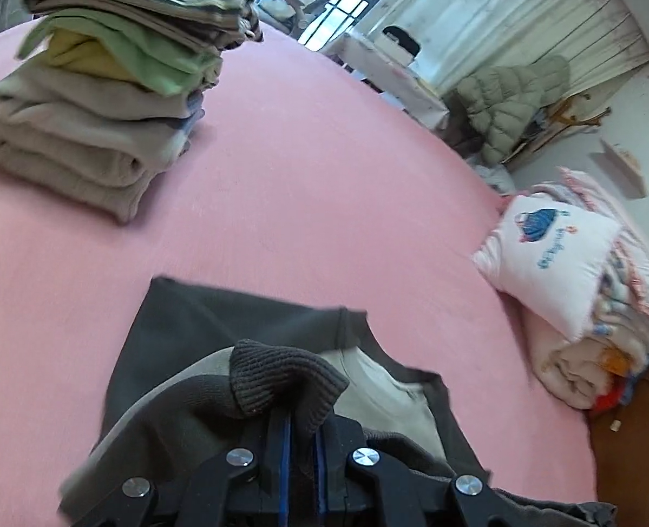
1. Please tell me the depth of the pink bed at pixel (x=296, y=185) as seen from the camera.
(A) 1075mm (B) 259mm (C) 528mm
(C) 528mm
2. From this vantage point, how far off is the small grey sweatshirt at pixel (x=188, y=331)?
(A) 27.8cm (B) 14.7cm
(A) 27.8cm
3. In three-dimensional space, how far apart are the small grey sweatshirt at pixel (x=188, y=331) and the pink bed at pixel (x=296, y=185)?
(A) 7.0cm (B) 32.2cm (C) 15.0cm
(B) 32.2cm
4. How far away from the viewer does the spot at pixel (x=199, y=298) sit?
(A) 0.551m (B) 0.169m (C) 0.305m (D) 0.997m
(C) 0.305m
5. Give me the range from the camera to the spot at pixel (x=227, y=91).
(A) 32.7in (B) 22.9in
(B) 22.9in
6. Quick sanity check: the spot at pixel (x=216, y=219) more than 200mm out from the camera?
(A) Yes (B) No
(A) Yes
